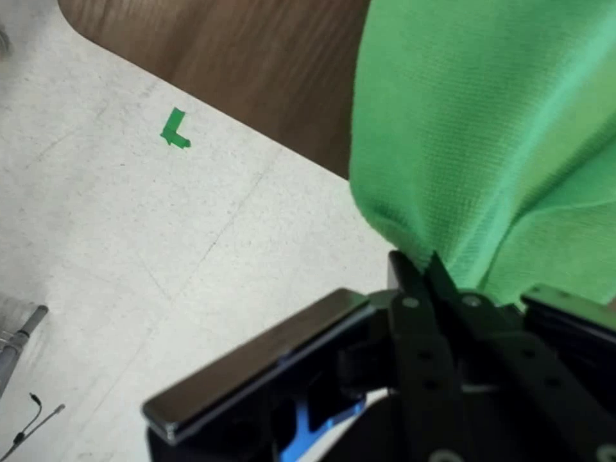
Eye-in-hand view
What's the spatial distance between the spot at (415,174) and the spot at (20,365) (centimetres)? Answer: Around 150.6 centimetres
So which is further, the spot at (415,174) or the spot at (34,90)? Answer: The spot at (34,90)
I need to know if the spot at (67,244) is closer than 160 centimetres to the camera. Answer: Yes
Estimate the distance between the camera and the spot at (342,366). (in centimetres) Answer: Around 11.5 centimetres
